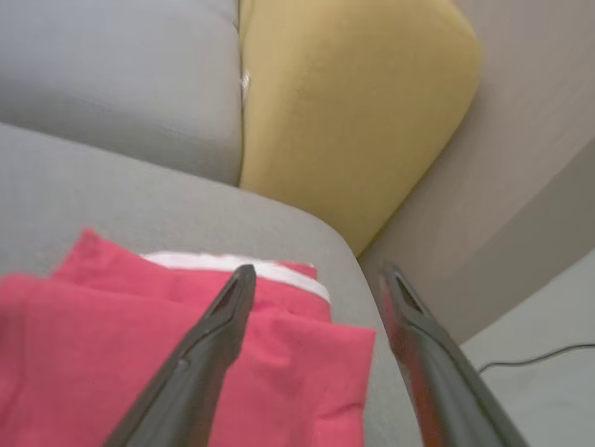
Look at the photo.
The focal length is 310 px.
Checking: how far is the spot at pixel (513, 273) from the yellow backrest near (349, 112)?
401 mm.
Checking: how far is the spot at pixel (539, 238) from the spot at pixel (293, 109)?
439 mm.
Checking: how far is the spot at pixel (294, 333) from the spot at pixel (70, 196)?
243 mm.
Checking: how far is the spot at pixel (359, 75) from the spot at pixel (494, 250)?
335 mm.
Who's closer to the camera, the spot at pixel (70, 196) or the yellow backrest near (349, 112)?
The spot at pixel (70, 196).
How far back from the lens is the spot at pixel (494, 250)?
461 mm.
